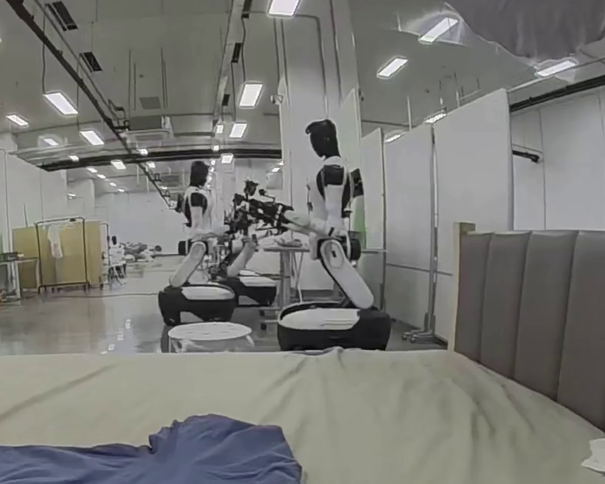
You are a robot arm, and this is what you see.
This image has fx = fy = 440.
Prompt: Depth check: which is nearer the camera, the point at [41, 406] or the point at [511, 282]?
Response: point at [41, 406]

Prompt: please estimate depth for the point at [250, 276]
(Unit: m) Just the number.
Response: 5.36

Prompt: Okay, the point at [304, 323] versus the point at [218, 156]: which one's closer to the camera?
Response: point at [304, 323]

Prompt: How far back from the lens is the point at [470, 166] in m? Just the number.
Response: 3.04

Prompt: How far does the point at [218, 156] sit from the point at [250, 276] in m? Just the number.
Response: 3.86

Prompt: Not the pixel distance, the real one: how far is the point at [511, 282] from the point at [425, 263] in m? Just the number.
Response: 2.73

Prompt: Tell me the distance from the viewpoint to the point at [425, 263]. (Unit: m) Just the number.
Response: 3.69

